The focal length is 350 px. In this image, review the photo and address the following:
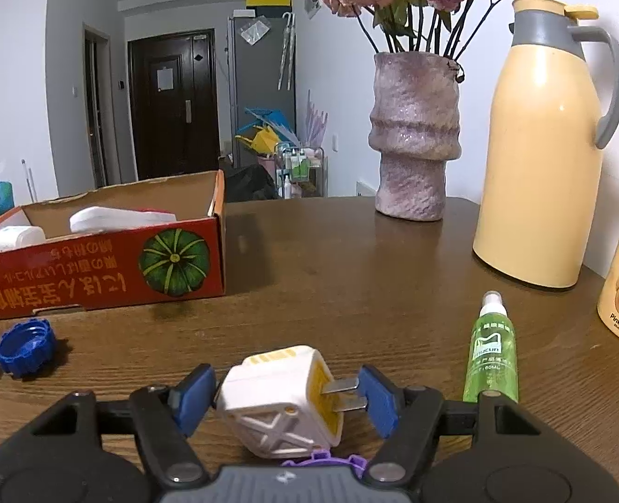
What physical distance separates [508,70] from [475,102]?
1.478ft

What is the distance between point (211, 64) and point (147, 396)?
186.45 inches

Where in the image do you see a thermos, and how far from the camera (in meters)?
(537,149), 0.268 meters

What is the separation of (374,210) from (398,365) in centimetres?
34.6

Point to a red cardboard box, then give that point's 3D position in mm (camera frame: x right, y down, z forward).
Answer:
(77, 279), at (-191, 19, 241)

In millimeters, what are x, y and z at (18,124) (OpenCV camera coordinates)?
(-2196, -1072, 1834)

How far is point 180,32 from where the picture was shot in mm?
3633

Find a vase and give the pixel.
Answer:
[414, 135]

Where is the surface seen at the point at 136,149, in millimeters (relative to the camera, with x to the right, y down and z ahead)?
(-2273, -1418, 4101)

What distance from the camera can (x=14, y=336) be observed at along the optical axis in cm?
18.8

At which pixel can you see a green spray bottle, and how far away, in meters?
[491, 354], 0.169 meters

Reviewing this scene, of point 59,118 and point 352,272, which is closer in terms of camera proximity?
point 352,272

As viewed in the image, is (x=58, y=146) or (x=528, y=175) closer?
(x=528, y=175)

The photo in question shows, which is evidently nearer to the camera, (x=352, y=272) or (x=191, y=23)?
(x=352, y=272)

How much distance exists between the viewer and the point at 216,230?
258mm

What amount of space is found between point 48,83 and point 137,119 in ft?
7.08

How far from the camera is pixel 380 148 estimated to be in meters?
0.46

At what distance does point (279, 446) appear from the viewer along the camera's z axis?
0.390 ft

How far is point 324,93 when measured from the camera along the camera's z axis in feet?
6.25

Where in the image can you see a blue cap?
[26,347]

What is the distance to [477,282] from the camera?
12.31 inches

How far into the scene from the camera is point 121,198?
0.43 m
